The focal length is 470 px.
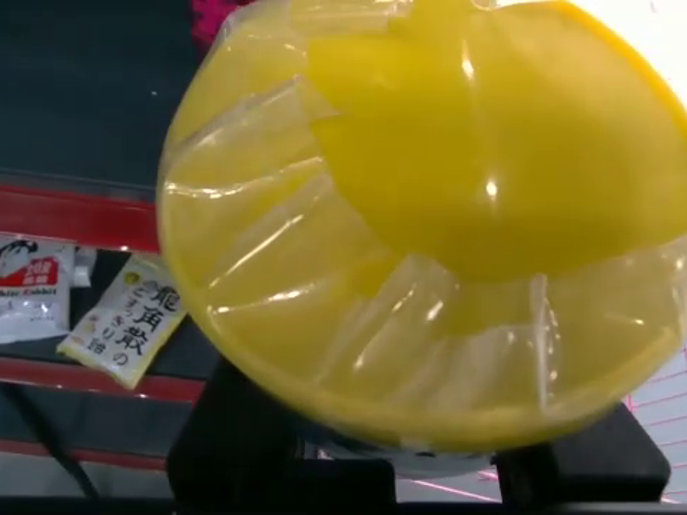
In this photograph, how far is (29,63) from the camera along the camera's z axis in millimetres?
369

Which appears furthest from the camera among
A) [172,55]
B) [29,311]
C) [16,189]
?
[29,311]

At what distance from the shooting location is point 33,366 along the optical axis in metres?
0.660

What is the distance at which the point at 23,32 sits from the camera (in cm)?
39.2

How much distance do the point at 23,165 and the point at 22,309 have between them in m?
0.451

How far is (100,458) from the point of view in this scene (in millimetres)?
998

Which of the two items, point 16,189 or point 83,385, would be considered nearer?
point 16,189

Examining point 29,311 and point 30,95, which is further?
point 29,311

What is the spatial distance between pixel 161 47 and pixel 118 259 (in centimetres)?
44.1

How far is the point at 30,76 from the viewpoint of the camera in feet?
1.187

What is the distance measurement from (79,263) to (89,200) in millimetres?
461

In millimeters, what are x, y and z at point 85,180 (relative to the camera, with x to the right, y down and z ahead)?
(-169, -50, 309)

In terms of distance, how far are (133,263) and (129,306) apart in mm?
75

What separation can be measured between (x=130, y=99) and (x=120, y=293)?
0.415 meters

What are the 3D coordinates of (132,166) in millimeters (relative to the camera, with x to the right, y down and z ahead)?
(-142, -61, 318)

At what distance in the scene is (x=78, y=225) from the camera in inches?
12.51

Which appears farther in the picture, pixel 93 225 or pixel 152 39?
pixel 152 39

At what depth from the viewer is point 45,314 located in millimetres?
668

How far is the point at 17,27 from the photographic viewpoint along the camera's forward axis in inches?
15.52

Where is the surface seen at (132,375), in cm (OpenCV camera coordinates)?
(-28.5, 16.0, 63.8)

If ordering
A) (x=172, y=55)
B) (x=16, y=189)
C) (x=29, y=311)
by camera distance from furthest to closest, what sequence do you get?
1. (x=29, y=311)
2. (x=172, y=55)
3. (x=16, y=189)

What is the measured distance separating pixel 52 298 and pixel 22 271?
6.1 centimetres

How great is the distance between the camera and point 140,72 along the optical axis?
377 mm
